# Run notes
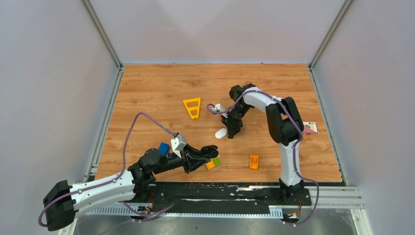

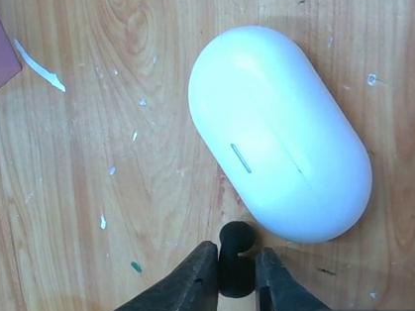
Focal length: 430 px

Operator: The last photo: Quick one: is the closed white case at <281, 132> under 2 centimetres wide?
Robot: no
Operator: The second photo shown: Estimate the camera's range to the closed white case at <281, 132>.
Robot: roughly 11.4 centimetres
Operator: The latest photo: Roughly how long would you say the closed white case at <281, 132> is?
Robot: roughly 6.6 centimetres
